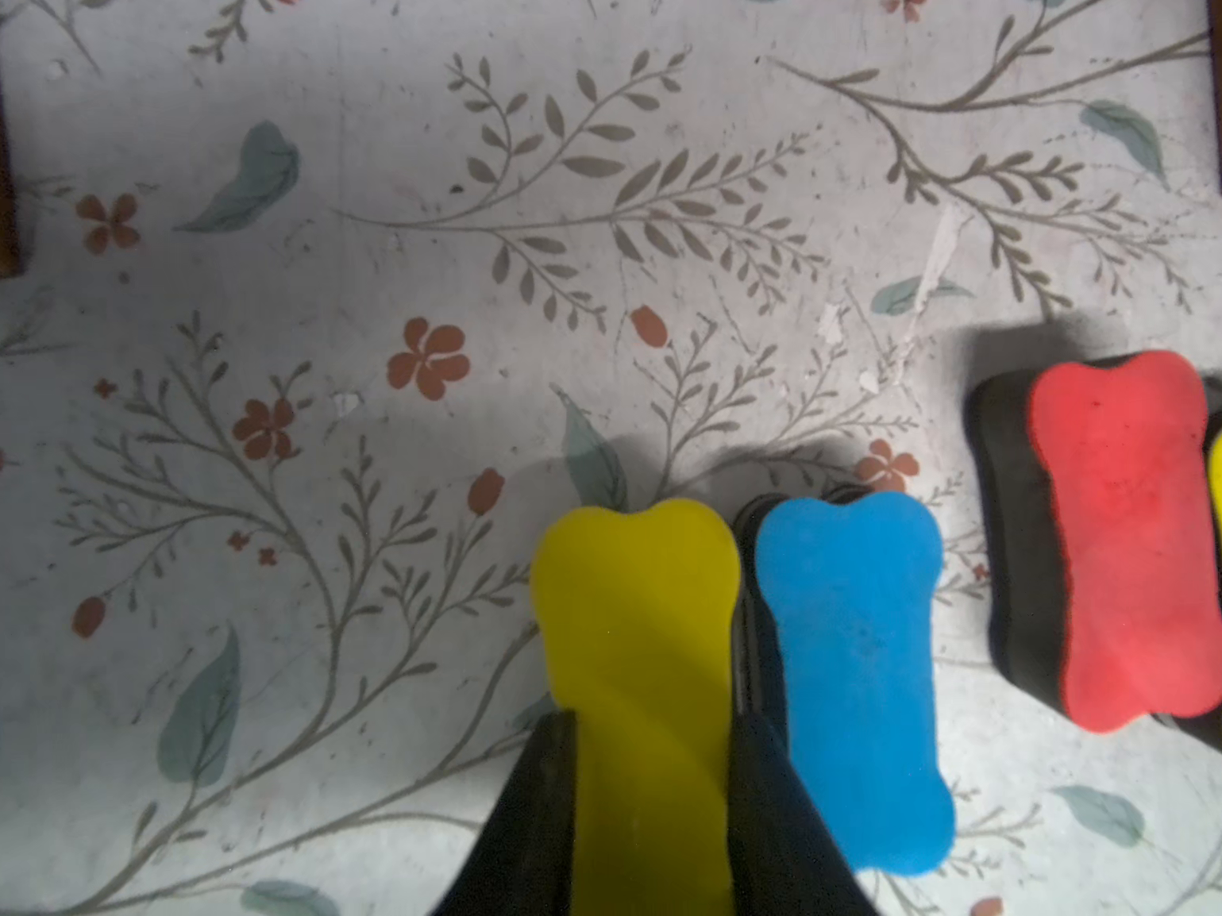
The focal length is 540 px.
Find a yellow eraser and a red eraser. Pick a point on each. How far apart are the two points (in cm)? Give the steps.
Yellow eraser: at (643, 765), depth ≈ 8.8 cm
Red eraser: at (1115, 425), depth ≈ 10.5 cm
Difference in the image plane ≈ 10.7 cm
Depth difference = 10.5 − 8.8 = 1.7 cm
Total distance = √(difference in the image plane² + depth difference²) = √(10.7² + 1.7²) = 10.8 cm
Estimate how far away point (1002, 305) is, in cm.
12.4
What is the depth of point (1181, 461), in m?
0.106
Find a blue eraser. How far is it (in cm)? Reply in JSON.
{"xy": [850, 583], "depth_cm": 10.2}
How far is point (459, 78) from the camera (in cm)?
11.3
